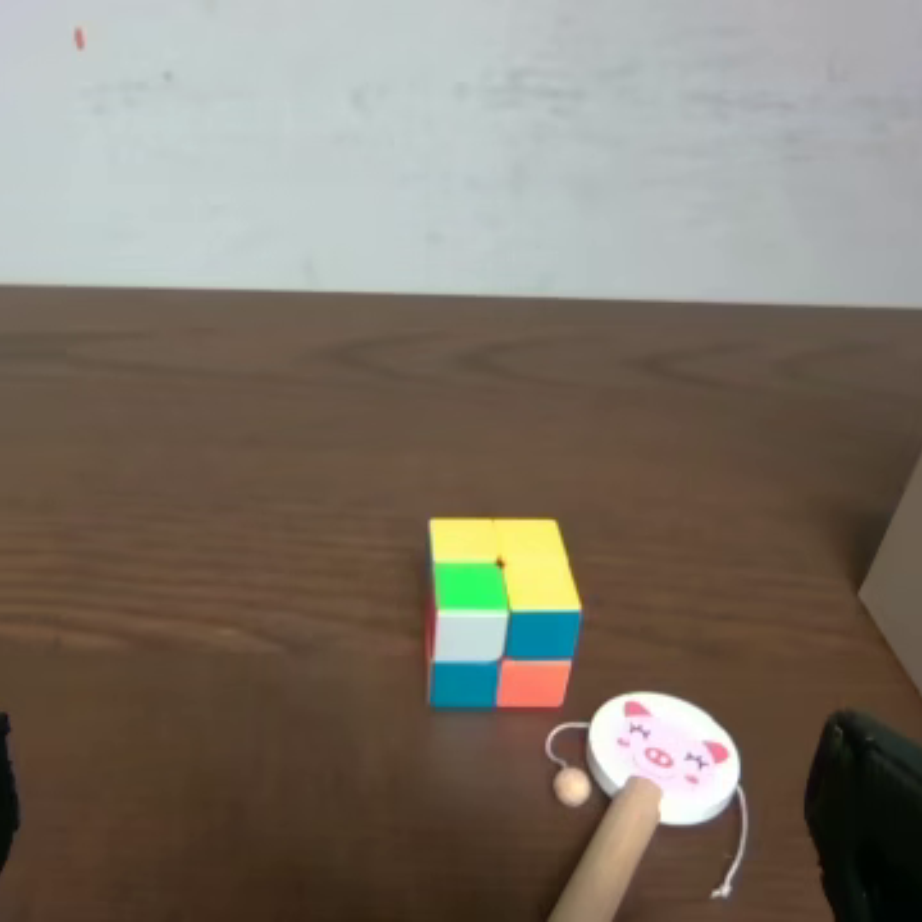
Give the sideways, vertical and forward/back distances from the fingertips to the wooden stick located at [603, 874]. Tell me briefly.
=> I'd say 5.9 cm right, 14.2 cm down and 9.4 cm forward.
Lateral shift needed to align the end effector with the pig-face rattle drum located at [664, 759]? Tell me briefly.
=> My estimate is 8.8 cm right.
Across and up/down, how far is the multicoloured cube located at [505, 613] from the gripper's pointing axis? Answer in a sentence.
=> It's 3.5 cm right and 9.6 cm down in the gripper's frame.
